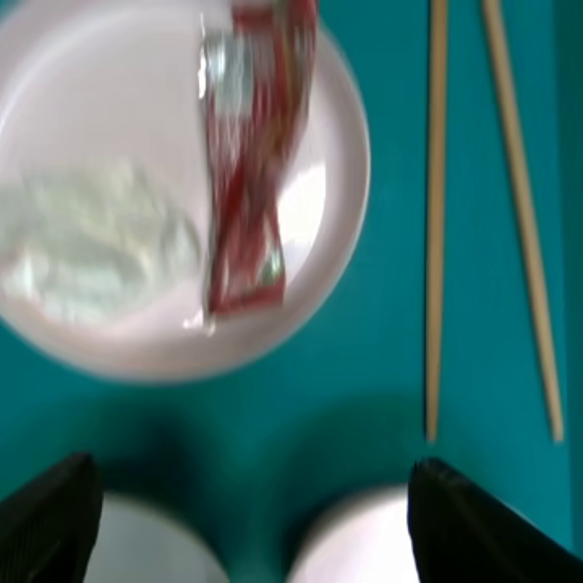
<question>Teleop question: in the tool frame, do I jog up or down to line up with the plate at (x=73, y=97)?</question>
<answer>up</answer>
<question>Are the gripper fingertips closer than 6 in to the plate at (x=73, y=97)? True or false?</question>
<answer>false</answer>
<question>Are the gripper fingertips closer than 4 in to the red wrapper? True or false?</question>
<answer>false</answer>
